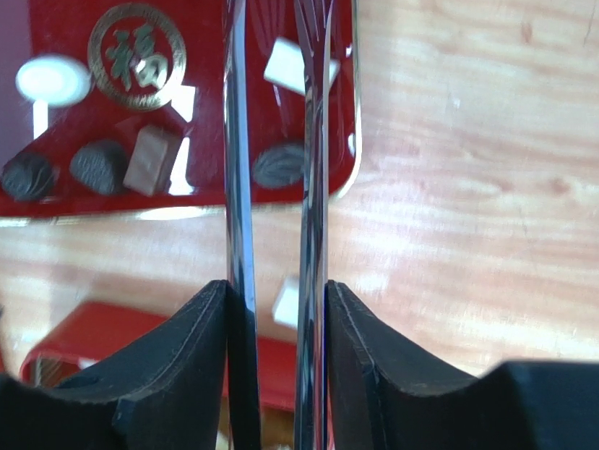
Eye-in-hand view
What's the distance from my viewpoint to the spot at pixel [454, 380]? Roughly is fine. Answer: The spot at pixel [454, 380] sits about 7cm away.
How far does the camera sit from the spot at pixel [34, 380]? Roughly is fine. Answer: 26cm, roughly.
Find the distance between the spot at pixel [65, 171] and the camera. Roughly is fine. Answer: The camera is 28cm from the spot at pixel [65, 171].
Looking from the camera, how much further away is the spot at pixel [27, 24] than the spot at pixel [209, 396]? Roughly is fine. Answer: Depth difference is 15cm.
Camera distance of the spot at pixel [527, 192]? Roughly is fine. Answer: About 27cm from the camera.
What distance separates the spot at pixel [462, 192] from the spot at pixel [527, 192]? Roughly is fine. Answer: Best guess: 4cm.
